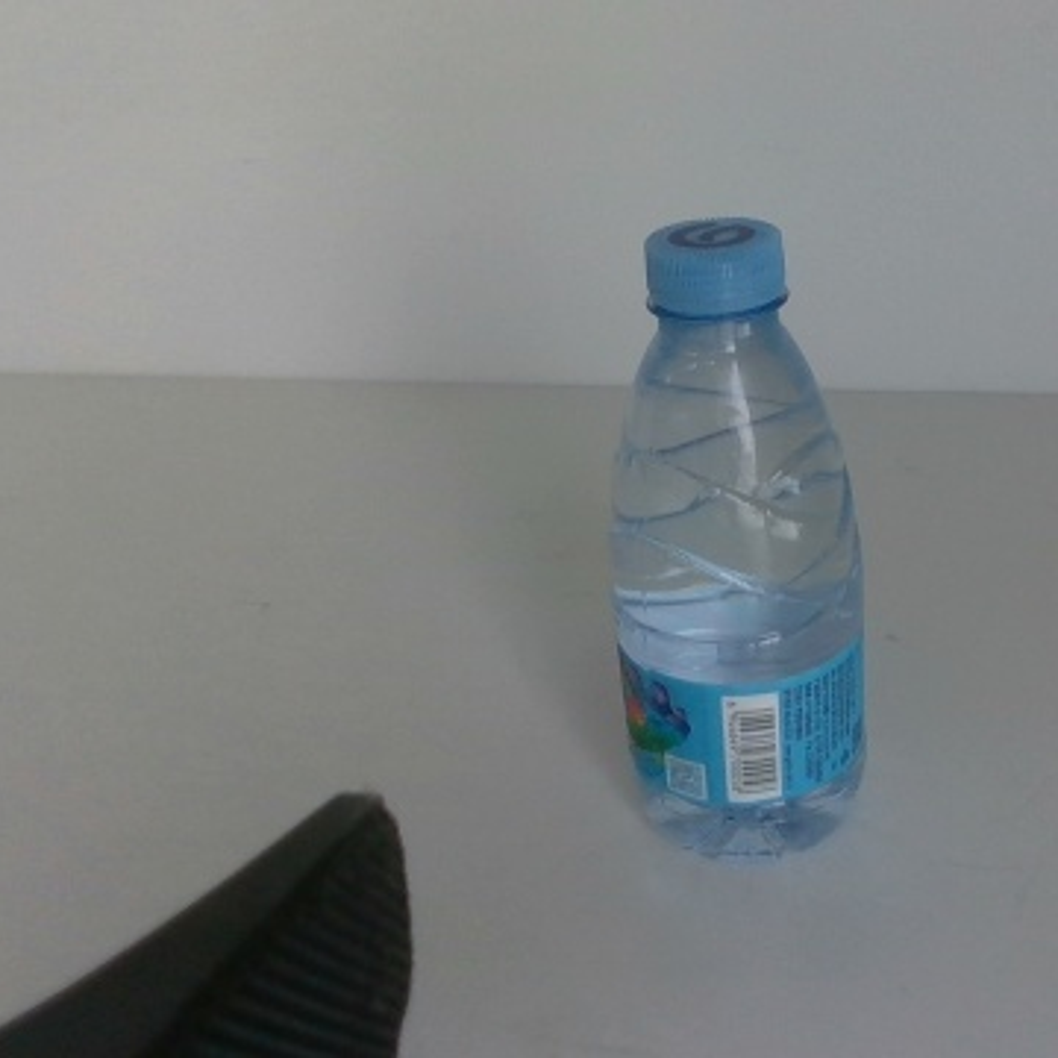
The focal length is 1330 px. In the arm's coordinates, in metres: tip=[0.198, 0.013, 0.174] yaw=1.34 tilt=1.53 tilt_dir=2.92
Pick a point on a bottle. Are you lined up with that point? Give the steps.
Bottle: at (736, 571)
Spot straight below the gripper: below the image
Error right in the image ≈ -0.013 m
Error up in the image ≈ 0.193 m
Image right, in the arm's axes = (cos(yaw), sin(yaw)) = (cos(1.34), sin(1.34)) = (0.229, 0.973)
Image up, in the arm's axes = (-sin(yaw), cos(yaw)) = (-0.973, 0.229)
Move = error right × image right + error up × image up = -0.013 × (0.229, 0.973) + 0.193 × (-0.973, 0.229) = (-0.191, 0.032) m
Target = tip + move = (0.198, 0.013) + (-0.191, 0.032) = (0.007, 0.045) m
Length of the move = √((-0.191)² + 0.032²) = 0.194 m
Lined up (within 0.02 m)? 0.194 ≥ 0.02, so no
